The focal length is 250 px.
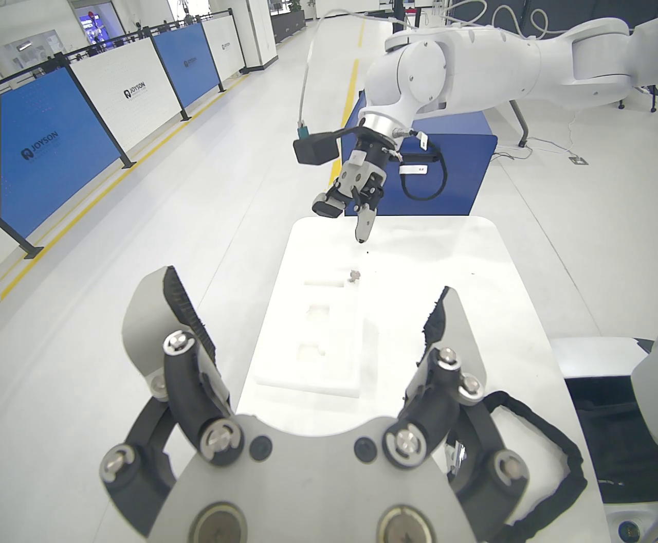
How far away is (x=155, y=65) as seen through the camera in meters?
3.03

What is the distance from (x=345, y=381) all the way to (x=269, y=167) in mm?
2277

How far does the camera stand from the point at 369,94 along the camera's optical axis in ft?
1.19

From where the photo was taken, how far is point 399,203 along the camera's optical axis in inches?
31.33

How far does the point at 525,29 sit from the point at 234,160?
375.6 cm

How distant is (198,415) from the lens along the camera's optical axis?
0.223ft

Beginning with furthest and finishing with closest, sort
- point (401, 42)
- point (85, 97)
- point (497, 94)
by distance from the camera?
point (85, 97) > point (497, 94) > point (401, 42)

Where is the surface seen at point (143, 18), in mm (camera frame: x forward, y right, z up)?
(3644, -2877, 4301)

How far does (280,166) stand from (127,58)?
2.47 m

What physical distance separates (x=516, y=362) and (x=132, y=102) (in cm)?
419.5

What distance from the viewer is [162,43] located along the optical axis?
3.07 meters

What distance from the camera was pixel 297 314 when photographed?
544mm

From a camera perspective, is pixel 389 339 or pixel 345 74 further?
pixel 345 74

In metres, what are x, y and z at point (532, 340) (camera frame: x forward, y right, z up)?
(0.470, 0.436, -0.128)

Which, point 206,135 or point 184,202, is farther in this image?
point 206,135

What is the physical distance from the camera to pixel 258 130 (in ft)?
9.64

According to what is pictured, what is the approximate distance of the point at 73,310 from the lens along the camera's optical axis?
149.4 cm
